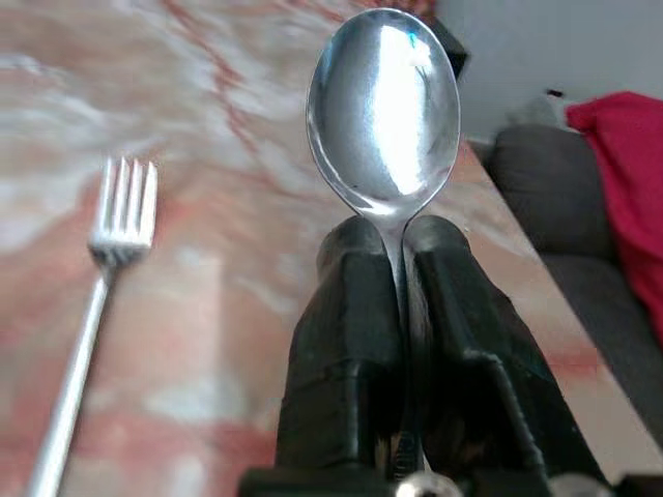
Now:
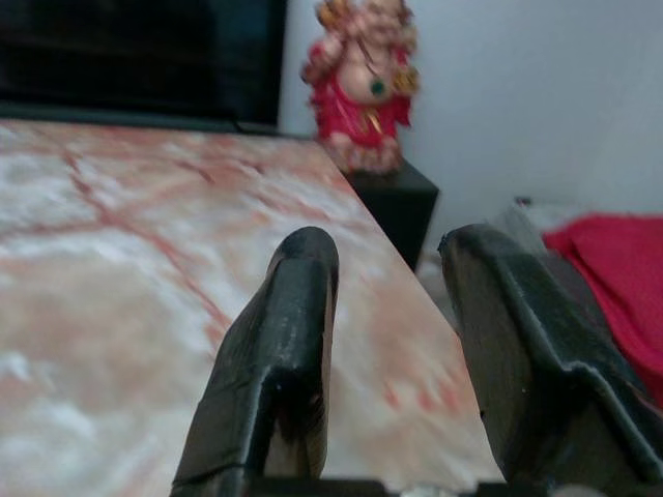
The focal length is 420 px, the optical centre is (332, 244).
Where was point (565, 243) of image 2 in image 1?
[586, 121]
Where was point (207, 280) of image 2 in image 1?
[217, 42]
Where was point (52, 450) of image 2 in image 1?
[66, 124]
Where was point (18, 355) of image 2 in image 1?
[29, 56]
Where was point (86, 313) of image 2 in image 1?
[95, 41]
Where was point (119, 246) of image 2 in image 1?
[129, 0]
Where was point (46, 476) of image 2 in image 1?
[61, 139]
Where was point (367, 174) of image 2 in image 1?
hidden
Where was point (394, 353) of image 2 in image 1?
hidden
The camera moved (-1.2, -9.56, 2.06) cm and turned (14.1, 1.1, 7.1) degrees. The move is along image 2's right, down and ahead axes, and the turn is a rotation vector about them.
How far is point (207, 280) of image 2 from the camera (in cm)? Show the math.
Same point in image 1: (217, 42)
Lens distortion: small
Corrected for the turn = (217, 42) rotated by (-14.1, -1.1, -7.1) degrees = (201, 172)
Parallax in y = 172 - 280 = -108 px
Pixels from centre = 172 - 244 = -72 px
Depth = (focal length * move down - pixels from centre * move ahead) / parallax = (420 * (-9.56) - (-72) * 2.06) / (-108) = (-4015.2 - (-148.32)) / (-108) = -3866.88 / (-108) = 35.8 cm
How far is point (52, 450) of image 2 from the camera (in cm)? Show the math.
Same point in image 1: (66, 124)
Lens distortion: small
Corrected for the turn = (66, 124) rotated by (-14.1, -1.1, -7.1) degrees = (56, 263)
Parallax in y = 263 - 450 = -187 px
Pixels from centre = 263 - 244 = 19 px
Depth = (focal length * move down - pixels from centre * move ahead) / parallax = (420 * (-9.56) - 19 * 2.06) / (-187) = (-4015.2 - 39.14) / (-187) = -4054.34 / (-187) = 21.7 cm
